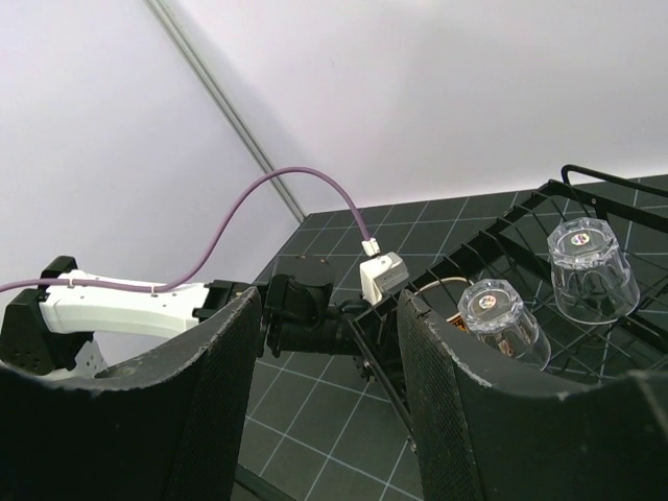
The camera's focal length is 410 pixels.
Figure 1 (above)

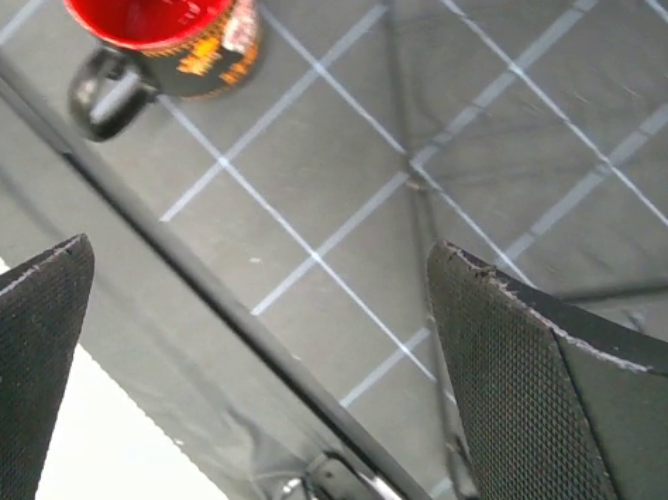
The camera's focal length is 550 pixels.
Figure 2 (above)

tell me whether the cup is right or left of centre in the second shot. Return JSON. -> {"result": "left"}
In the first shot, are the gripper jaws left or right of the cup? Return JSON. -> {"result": "left"}
